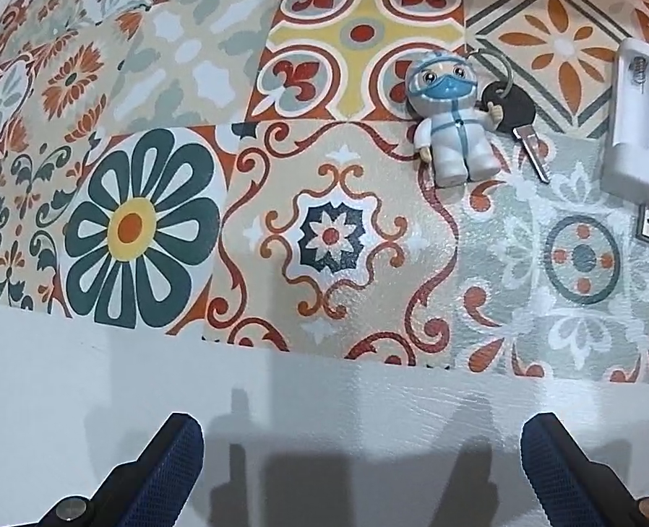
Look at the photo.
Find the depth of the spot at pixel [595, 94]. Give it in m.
Looks like 0.152 meters.

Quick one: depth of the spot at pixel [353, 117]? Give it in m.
It's about 0.173 meters away.

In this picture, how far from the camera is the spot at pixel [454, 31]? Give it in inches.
It's about 6.9 inches away.

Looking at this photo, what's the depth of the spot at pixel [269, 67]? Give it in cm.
19.0 centimeters.

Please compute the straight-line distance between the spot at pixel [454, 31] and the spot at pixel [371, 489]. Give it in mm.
Just about 190 millimeters.

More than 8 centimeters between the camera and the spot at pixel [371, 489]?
Yes

